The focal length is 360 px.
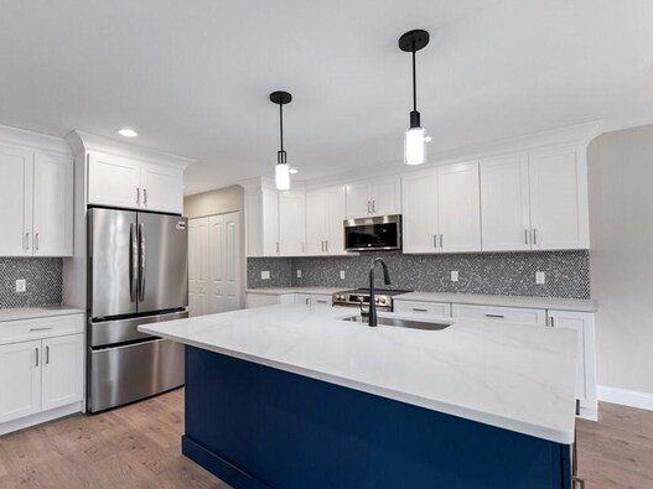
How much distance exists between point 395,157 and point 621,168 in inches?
77.3

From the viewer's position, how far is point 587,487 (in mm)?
2119

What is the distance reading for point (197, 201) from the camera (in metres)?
5.73

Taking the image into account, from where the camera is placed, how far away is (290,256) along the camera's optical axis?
518 cm

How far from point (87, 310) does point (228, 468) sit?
1.94 metres

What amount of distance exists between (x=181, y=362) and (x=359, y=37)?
335cm

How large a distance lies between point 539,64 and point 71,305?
13.2ft

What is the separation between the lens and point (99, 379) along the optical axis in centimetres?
300

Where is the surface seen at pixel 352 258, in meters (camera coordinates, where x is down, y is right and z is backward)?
(0.19, 0.34, -4.93)

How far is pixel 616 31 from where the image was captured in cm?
186

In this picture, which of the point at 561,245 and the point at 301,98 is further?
the point at 561,245

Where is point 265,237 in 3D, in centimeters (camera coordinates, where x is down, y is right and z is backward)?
(-9, -81, -474)

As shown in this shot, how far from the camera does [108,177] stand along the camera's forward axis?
3.21 m

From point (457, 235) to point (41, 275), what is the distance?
406 cm

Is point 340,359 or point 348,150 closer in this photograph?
point 340,359

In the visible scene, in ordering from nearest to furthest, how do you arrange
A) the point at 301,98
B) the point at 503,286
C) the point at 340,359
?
the point at 340,359 < the point at 301,98 < the point at 503,286

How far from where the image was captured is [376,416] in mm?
1475

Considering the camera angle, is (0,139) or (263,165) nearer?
(0,139)

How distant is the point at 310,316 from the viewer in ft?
8.02

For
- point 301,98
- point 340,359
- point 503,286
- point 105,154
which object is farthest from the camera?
point 503,286

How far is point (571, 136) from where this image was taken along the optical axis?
3.23 m

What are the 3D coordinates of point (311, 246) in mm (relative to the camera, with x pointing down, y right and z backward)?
(39, -218, -4941)

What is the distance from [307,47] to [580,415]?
3.41m
